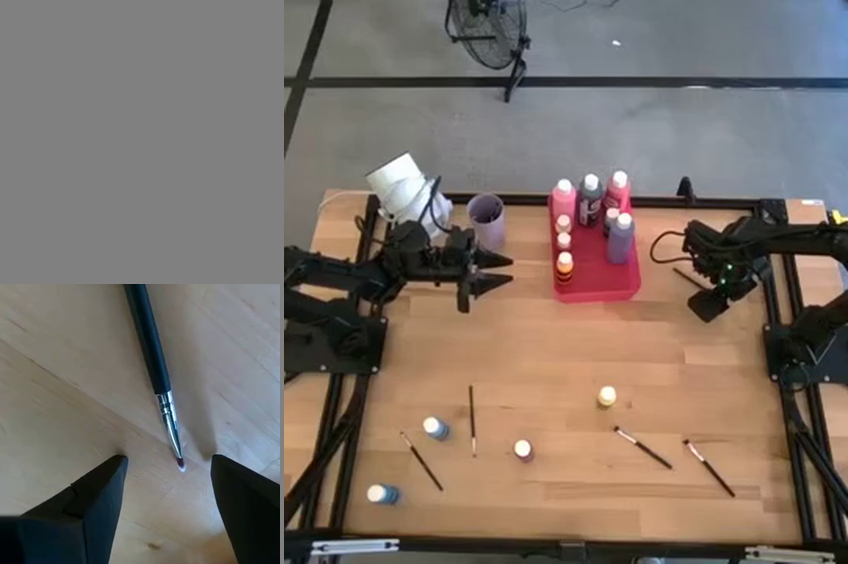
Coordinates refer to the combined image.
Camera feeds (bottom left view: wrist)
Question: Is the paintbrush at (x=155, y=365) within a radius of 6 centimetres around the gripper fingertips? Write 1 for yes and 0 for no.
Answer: 1

